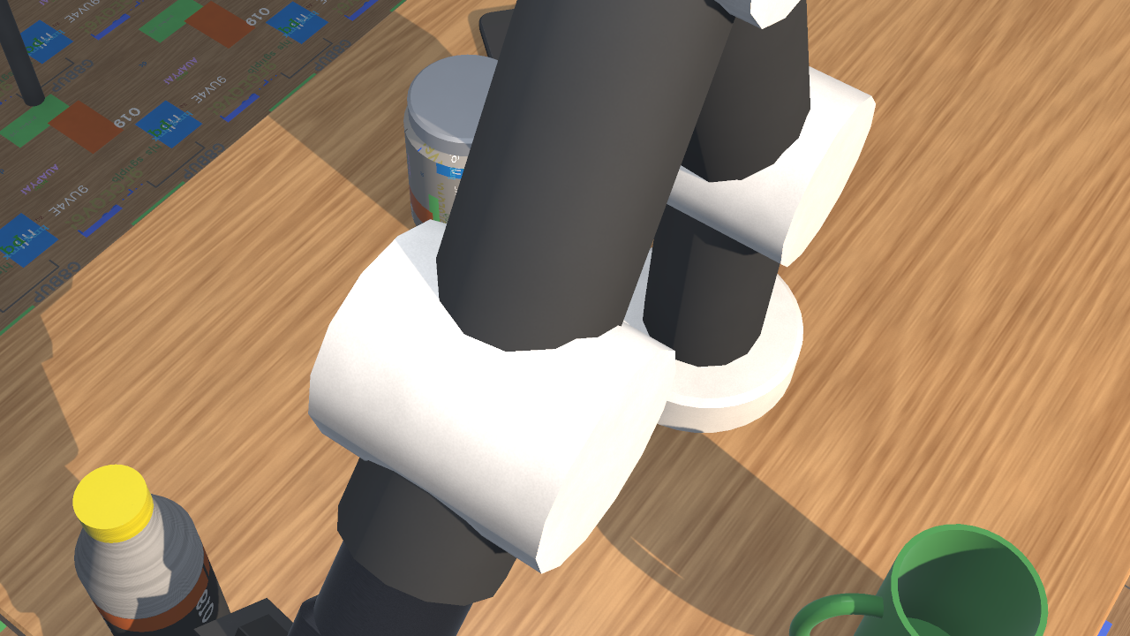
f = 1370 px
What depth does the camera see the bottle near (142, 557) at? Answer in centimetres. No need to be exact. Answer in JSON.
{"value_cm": 58}
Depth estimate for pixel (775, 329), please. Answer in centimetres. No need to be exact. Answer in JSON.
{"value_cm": 78}
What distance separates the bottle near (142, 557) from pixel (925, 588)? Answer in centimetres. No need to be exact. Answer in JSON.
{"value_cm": 38}
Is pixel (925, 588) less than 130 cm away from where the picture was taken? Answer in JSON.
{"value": true}
